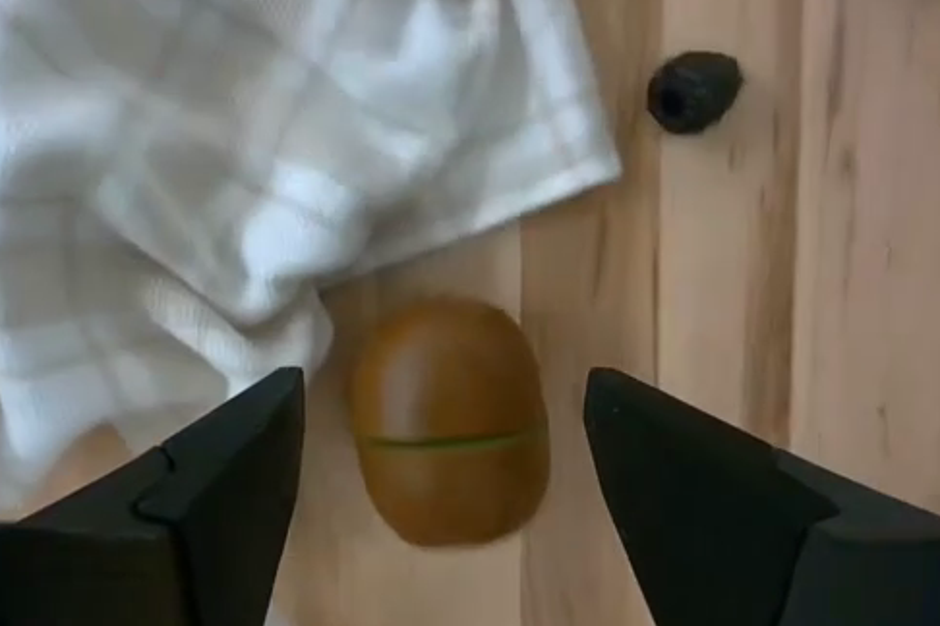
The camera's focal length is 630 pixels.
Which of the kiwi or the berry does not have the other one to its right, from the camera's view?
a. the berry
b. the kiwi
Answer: a
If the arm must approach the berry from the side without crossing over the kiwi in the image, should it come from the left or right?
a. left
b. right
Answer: b
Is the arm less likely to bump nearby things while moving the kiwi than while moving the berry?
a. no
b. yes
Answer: a
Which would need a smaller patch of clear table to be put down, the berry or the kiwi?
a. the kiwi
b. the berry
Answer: b
